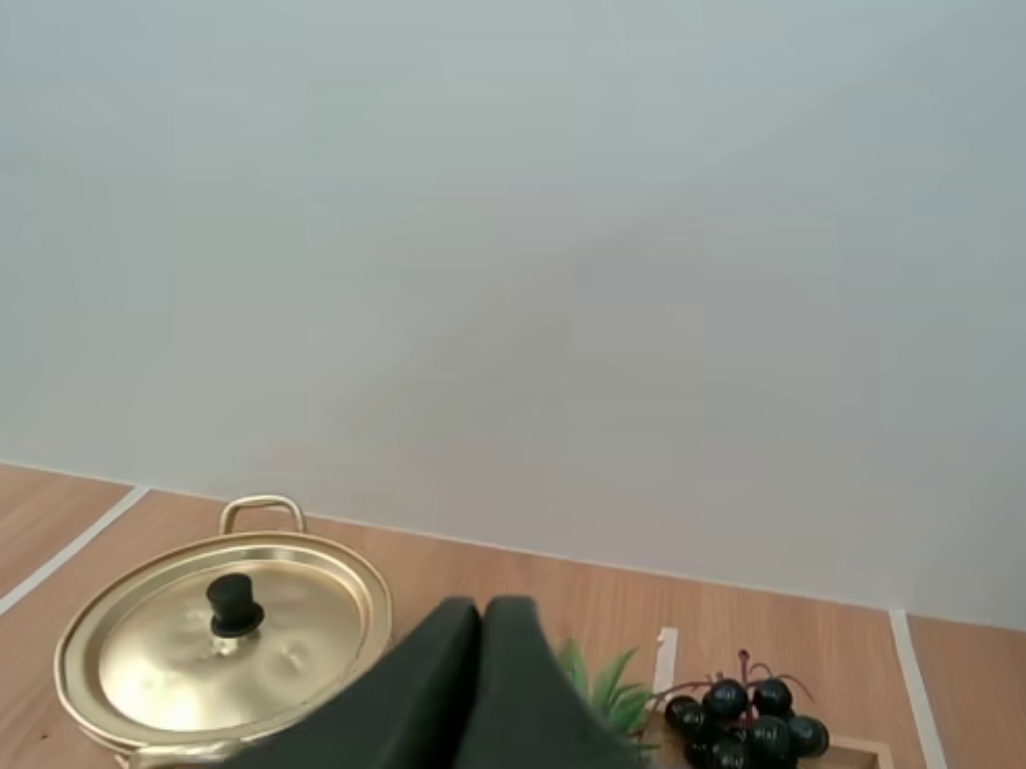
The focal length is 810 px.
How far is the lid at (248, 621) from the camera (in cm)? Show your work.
Real size ≈ 16.6 cm
Edge pixels: (90, 731), (351, 551)
Apparent size = √((351 − 90)² + (731 − 551)²) = 317 px
Depth = focal length × real size ÷ apparent size = 810 × 16.6 ÷ 317 = 42.4 cm
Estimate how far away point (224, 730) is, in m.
0.376
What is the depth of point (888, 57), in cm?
42.9
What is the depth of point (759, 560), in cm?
60.0
